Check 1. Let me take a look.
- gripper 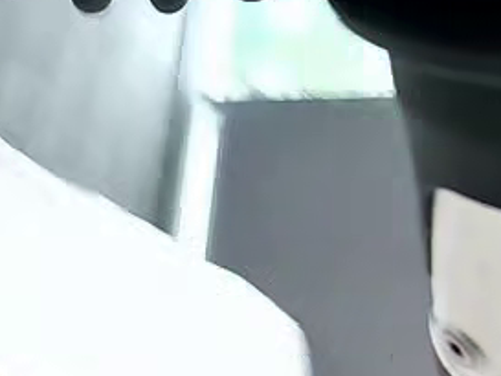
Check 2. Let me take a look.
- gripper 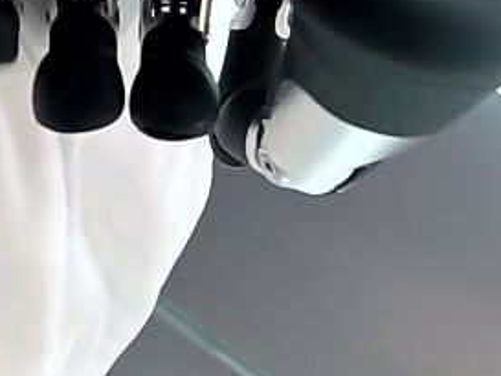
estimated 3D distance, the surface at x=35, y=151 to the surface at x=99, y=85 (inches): 2.4
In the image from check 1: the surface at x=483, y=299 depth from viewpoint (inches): 3.8
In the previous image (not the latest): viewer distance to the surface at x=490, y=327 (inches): 3.9
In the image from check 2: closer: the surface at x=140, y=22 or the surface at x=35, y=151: surface at x=140, y=22
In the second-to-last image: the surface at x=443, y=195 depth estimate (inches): 3.4
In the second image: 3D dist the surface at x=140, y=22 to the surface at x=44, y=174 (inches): 2.5
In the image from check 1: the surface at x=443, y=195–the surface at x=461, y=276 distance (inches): 0.6
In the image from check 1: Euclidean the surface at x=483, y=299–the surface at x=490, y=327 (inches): 0.2
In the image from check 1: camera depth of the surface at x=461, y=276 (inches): 3.8
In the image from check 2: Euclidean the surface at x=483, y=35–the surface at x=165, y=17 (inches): 3.4
